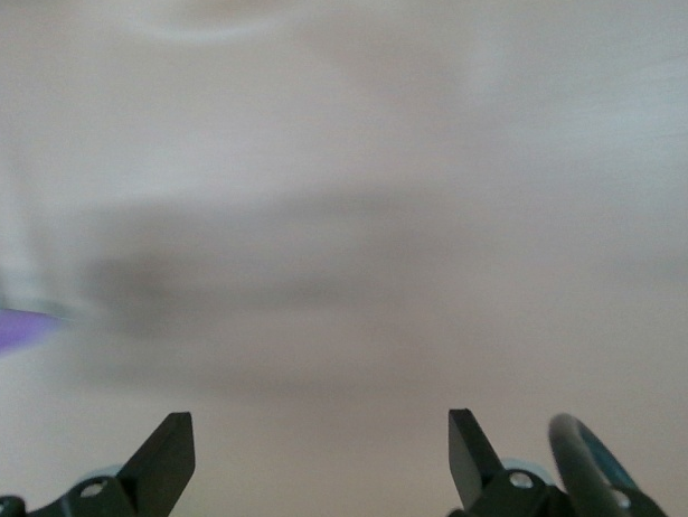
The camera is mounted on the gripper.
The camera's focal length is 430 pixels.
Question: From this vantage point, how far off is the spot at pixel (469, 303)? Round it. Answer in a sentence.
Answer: The camera sees the spot at pixel (469, 303) at a depth of 46 centimeters.

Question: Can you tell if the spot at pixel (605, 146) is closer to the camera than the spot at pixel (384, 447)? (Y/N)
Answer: Y

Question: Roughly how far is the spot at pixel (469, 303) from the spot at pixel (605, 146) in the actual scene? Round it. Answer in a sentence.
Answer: The 3D distance between the spot at pixel (469, 303) and the spot at pixel (605, 146) comes to 20 centimeters.

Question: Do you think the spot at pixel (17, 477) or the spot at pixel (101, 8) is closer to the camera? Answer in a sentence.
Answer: Depth-wise, of the spot at pixel (17, 477) and the spot at pixel (101, 8), the nearer is the spot at pixel (101, 8).

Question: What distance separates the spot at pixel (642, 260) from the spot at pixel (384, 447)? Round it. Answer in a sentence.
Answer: The Euclidean distance from the spot at pixel (642, 260) to the spot at pixel (384, 447) measures 35 centimeters.

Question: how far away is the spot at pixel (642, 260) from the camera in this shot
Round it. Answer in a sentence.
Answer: The spot at pixel (642, 260) lies at roughly 40 centimeters from the camera.

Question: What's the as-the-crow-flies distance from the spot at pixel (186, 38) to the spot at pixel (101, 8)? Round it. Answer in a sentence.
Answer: The segment joining the spot at pixel (186, 38) and the spot at pixel (101, 8) has a length of 12 centimeters.

